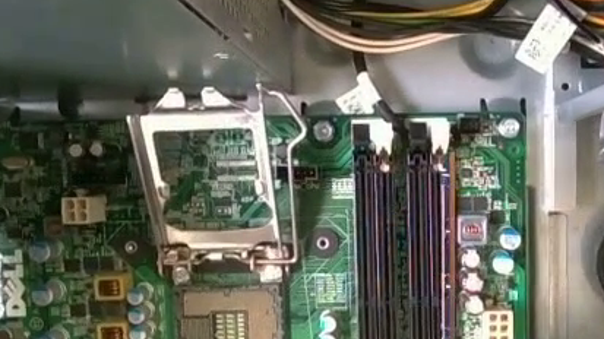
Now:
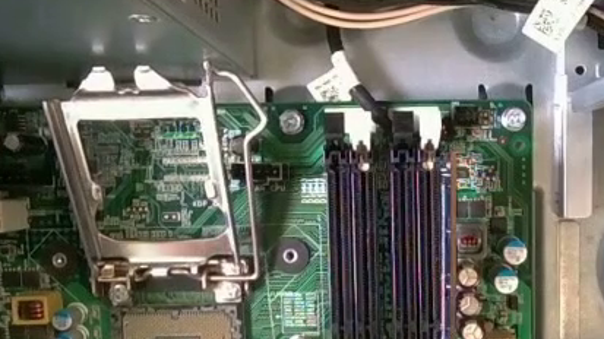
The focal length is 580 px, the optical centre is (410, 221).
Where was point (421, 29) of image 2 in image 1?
[432, 52]
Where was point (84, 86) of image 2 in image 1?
[161, 104]
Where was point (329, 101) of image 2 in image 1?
[355, 113]
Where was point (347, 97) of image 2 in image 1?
[370, 110]
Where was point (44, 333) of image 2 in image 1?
[118, 308]
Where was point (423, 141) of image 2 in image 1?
[434, 146]
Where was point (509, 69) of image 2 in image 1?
[506, 85]
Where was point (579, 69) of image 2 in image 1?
[565, 85]
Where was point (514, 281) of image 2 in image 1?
[510, 263]
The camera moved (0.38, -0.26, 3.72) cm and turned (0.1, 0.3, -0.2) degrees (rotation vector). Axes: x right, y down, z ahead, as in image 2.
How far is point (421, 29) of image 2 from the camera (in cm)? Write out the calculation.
Match in image 1: (432, 52)
Lens distortion: small
With the camera's turn undone = (432, 52) rotated by (-0.1, -0.3, 0.2) degrees = (430, 53)
Parallax in y = 53 - 29 = 24 px
Pixels from centre = 53 - 221 = -168 px
Depth = (focal length * move down - pixels from centre * move ahead) / parallax = (580 * (-0.26) - (-168) * 3.72) / 24 = (-150.8 - (-624.96)) / 24 = 474.16 / 24 = 19.8 cm
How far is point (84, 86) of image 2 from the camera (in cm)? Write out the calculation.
Match in image 1: (161, 104)
Lens distortion: small
With the camera's turn undone = (161, 104) rotated by (-0.1, -0.3, 0.2) degrees = (158, 104)
Parallax in x = 158 - 84 = 74 px
Pixels from centre = 158 - 410 = -252 px
Depth = (focal length * move right - pixels from centre * move ahead) / parallax = (580 * 0.38 - (-252) * 3.72) / 74 = (220.4 - (-937.44)) / 74 = 1157.84 / 74 = 15.6 cm
